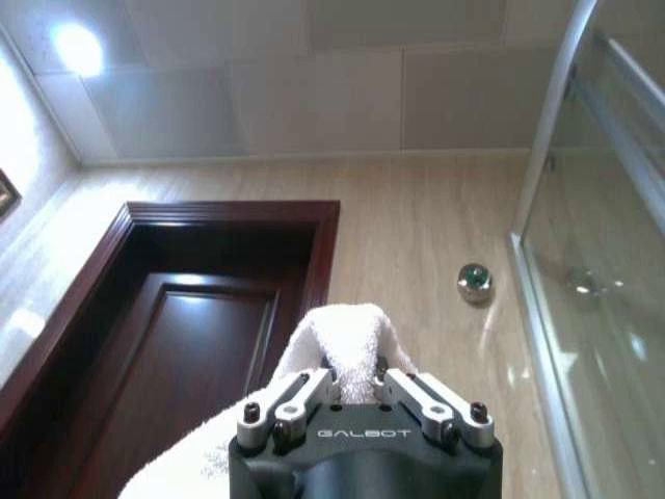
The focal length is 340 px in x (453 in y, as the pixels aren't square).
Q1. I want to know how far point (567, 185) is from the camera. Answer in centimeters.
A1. Around 71.6 centimeters.

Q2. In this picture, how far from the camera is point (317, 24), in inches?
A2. Around 41.4 inches.

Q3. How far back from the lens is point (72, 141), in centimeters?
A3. 145.7 centimeters from the camera.

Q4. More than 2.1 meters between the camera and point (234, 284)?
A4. no

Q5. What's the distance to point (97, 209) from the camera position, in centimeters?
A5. Maybe 132.3 centimeters.

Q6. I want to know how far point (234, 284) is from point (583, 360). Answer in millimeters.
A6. Just about 972 millimeters.

